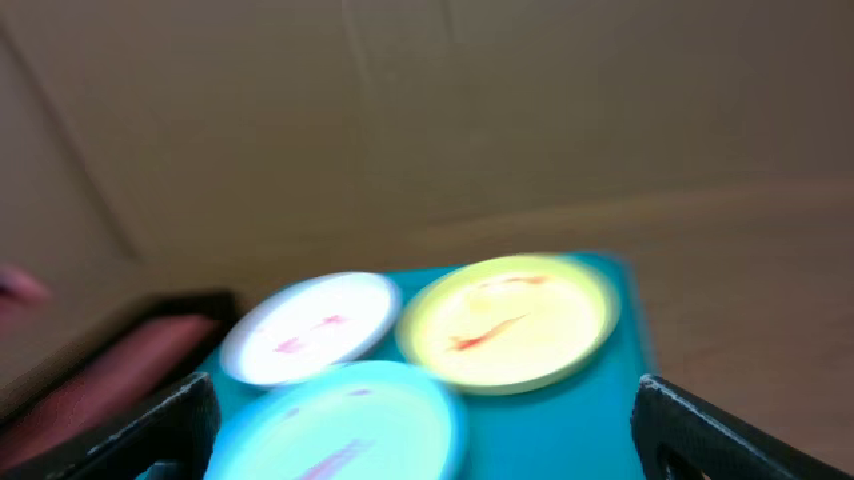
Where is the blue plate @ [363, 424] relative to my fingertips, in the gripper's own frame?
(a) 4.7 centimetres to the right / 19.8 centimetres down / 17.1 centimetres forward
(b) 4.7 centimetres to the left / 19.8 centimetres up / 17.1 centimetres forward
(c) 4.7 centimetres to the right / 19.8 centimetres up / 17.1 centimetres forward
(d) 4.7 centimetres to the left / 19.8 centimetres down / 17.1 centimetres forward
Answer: (d) 4.7 centimetres to the left / 19.8 centimetres down / 17.1 centimetres forward
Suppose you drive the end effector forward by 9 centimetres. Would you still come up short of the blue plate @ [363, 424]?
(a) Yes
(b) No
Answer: (a) Yes
